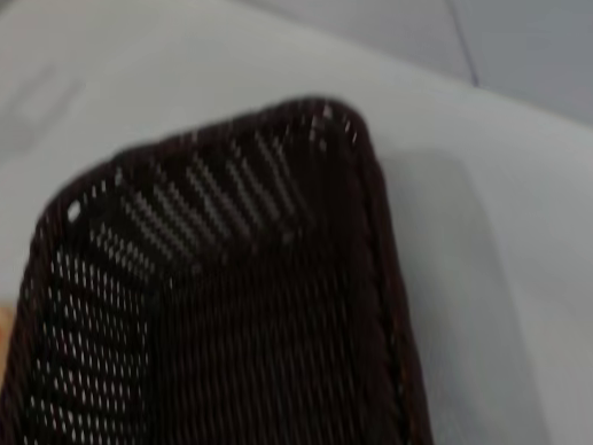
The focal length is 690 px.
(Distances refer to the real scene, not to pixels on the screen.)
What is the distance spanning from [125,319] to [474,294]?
224mm

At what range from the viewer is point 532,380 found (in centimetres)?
34.3

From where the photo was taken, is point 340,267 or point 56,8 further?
point 56,8

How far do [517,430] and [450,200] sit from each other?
141 millimetres

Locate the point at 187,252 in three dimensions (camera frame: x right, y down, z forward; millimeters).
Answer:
(-74, 21, 473)

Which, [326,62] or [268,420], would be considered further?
[326,62]

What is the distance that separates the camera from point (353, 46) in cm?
52.9

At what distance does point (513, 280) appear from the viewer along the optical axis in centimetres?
37.1

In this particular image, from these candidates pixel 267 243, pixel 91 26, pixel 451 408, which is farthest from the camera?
pixel 91 26

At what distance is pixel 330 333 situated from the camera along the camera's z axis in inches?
15.98

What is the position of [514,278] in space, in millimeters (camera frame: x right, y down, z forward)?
(117, 30, 372)

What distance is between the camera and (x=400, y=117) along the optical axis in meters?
0.470

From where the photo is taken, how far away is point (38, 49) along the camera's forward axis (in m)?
0.727

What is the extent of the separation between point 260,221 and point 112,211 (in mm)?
94

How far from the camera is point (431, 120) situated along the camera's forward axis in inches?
18.03

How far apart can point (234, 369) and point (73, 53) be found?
0.416 m

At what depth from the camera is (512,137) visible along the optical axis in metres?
0.428

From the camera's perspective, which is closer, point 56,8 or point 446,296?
point 446,296

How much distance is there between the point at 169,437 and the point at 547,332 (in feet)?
0.731

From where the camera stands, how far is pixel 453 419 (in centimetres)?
35.3

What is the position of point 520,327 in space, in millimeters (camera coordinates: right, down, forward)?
(115, 54, 355)

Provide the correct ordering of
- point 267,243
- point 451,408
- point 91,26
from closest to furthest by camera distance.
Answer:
point 451,408
point 267,243
point 91,26

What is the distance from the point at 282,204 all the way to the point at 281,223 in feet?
0.045
